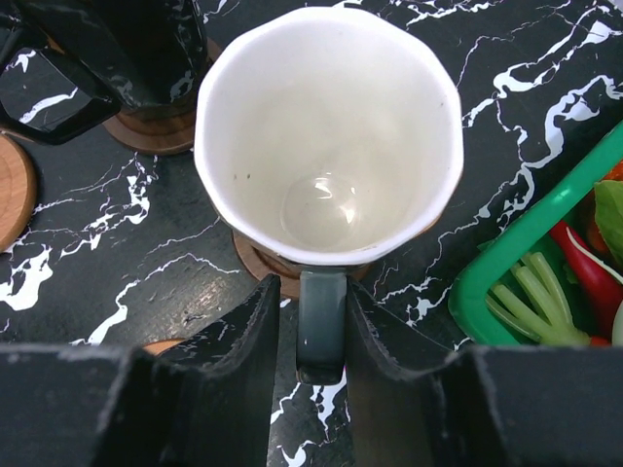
If the photo were a map with north at the top, would the cup be south of the handle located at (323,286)? Answer: no
Turn the image a quarter turn counterclockwise. Which of the cup or the handle would then be further right? Answer: the handle
If the wooden coaster located at (18,179) must leave the photo by the nearest side, which way does it travel, left or right? Answer: left
